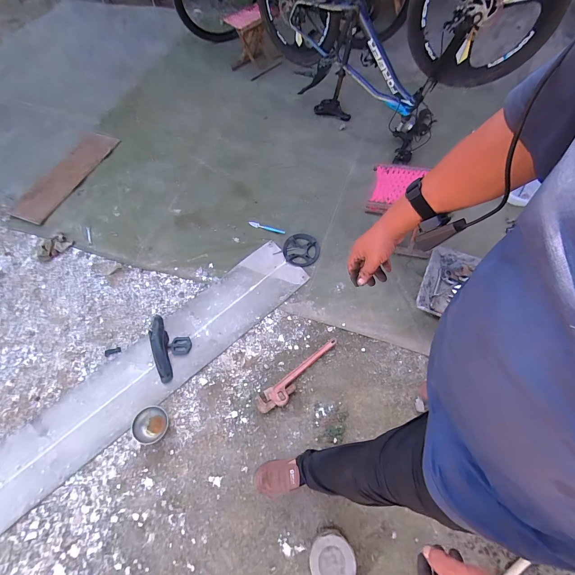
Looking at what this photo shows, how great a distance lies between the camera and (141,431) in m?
1.069

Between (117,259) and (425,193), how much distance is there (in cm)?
152.3

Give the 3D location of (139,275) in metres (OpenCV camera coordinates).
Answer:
(-0.740, -0.060, 1.452)

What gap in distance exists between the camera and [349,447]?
2.587ft

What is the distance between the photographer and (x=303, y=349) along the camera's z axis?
4.005ft

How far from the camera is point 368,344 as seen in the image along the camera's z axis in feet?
3.935

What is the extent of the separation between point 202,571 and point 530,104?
4.376 ft

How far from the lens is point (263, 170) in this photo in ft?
5.770

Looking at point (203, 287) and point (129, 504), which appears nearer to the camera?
point (129, 504)

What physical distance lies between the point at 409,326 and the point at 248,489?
0.868m

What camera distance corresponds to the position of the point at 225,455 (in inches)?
42.01

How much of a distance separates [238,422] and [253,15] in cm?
252.5

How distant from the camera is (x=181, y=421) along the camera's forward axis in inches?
44.35

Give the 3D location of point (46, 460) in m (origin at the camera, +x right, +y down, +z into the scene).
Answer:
(-0.887, 0.636, 1.070)

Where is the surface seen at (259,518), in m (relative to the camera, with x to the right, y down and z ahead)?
(-0.093, 0.772, 0.972)

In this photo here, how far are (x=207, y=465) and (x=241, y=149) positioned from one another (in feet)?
5.497

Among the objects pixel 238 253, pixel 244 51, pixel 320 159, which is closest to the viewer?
pixel 238 253

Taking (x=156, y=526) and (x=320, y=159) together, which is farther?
(x=320, y=159)

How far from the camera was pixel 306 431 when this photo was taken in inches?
42.96

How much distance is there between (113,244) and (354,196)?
4.260 ft

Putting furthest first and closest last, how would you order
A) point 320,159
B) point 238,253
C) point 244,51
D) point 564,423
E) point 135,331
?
point 244,51, point 320,159, point 238,253, point 135,331, point 564,423

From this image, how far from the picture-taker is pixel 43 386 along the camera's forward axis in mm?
1197

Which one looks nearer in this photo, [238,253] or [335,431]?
[335,431]
